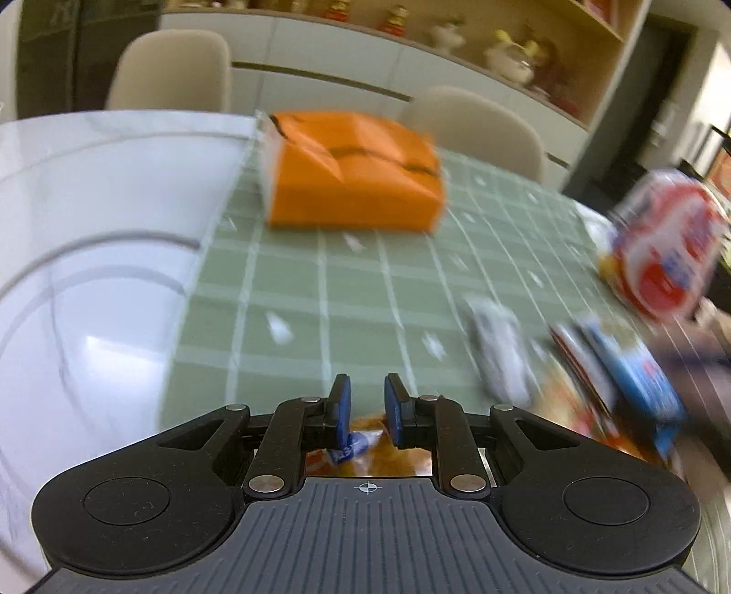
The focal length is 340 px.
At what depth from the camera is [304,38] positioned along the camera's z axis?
2.807ft

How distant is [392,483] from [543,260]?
0.382 metres

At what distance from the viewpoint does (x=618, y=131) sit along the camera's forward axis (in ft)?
7.145

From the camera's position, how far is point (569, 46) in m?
1.032

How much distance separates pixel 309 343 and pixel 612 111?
3357 millimetres

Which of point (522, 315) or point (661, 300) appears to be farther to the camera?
point (661, 300)

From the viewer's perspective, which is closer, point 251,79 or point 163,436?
point 163,436

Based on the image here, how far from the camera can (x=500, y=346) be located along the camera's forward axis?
0.240m

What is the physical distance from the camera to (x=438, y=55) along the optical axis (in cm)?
92.9

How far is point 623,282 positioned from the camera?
358 millimetres

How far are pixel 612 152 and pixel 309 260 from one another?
3.326 m

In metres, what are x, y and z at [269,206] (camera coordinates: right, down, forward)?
(-0.073, -0.071, 0.242)

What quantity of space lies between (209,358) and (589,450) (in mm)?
170

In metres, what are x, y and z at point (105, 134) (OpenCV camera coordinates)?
(-0.357, -0.229, 0.324)

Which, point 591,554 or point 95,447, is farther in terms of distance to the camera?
point 95,447

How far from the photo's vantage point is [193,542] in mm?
41

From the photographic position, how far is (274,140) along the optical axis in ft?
0.760

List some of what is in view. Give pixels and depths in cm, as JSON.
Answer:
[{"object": "orange snack packet", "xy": [366, 450], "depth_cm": 13.0}]
